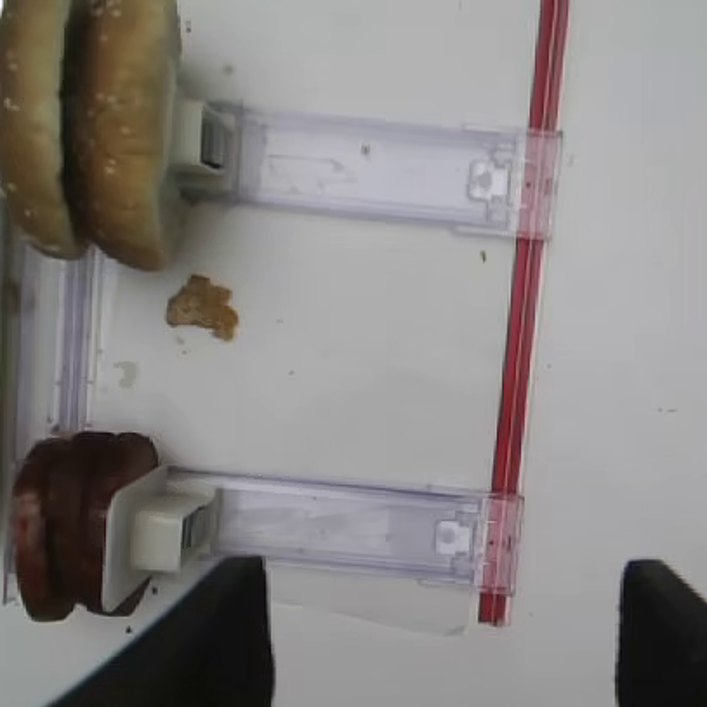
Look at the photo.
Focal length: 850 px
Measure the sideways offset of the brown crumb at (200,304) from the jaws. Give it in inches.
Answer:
3.5 in to the left
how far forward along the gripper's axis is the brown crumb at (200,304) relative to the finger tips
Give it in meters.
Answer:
0.206 m
